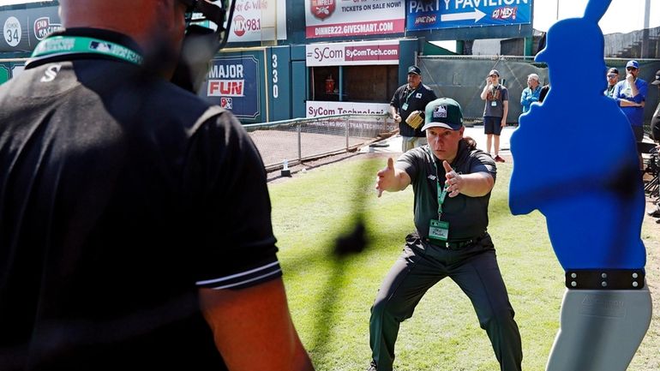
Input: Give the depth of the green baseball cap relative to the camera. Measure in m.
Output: Roughly 4.5 m.
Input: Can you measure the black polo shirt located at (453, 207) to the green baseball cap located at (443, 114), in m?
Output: Estimated: 0.5 m.
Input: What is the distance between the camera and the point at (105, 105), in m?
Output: Depth: 2.9 m.
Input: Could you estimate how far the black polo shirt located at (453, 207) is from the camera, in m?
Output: The black polo shirt located at (453, 207) sits about 4.4 m away.
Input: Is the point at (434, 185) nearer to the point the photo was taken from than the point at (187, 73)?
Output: no
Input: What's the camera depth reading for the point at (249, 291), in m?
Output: Looks like 2.9 m.
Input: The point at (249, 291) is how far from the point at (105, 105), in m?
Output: Just about 0.7 m.
